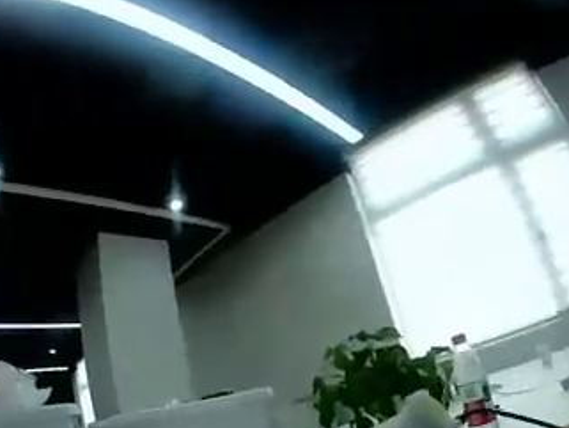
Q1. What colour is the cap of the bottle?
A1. Red

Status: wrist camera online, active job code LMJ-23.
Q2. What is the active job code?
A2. LMJ-23

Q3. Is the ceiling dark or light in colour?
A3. Dark

Q4. Work out how far the potted plant located at 369,377 is from the camera's viewpoint. Tell me briefly.
A4. About 0.89 metres from the camera.

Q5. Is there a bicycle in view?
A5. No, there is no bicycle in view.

